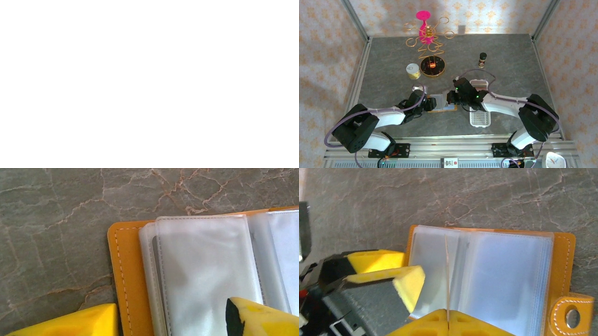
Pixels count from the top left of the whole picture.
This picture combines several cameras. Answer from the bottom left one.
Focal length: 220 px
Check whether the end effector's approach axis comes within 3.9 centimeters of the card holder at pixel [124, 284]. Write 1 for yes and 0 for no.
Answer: 1
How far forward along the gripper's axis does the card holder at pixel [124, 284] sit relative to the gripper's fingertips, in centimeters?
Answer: 0.6
